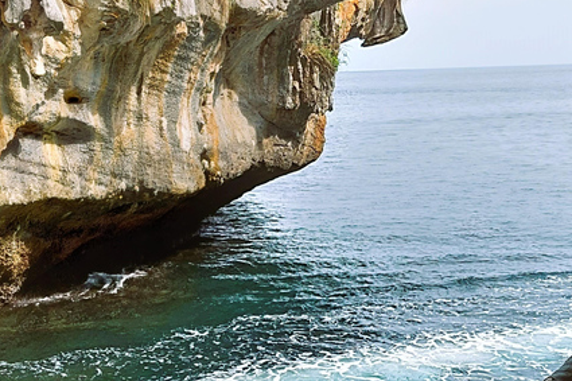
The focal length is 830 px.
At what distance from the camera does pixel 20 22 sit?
8.94 meters

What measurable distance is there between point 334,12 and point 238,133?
9.34 feet

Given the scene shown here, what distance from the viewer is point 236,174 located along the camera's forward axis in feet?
46.8

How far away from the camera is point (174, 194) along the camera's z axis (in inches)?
492

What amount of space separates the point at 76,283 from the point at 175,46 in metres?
4.42

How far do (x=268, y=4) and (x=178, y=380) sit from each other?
5332 mm

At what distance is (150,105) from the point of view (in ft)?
38.4

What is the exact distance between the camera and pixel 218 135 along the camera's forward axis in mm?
13703

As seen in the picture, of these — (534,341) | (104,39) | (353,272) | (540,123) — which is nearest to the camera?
(104,39)

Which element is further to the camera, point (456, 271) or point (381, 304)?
point (456, 271)

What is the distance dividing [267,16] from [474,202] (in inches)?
622

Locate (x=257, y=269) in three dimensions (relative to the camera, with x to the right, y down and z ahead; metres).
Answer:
(-0.53, 1.47, 15.29)

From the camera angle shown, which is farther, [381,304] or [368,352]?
[381,304]

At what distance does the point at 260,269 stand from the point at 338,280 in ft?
4.76

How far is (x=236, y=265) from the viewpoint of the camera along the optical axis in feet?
50.1

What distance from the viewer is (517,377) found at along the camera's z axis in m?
10.7

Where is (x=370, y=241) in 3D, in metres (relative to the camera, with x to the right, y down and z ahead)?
(1.98, 1.21, 19.69)

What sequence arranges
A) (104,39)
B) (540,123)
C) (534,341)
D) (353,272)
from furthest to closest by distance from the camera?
(540,123) > (353,272) > (534,341) > (104,39)

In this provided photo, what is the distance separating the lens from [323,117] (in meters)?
16.3

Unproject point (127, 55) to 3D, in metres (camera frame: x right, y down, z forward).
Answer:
(-2.09, -1.77, 10.82)

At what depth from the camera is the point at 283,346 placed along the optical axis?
11.4m

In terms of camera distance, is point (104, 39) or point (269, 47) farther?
point (269, 47)

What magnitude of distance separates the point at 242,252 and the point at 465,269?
14.6 ft
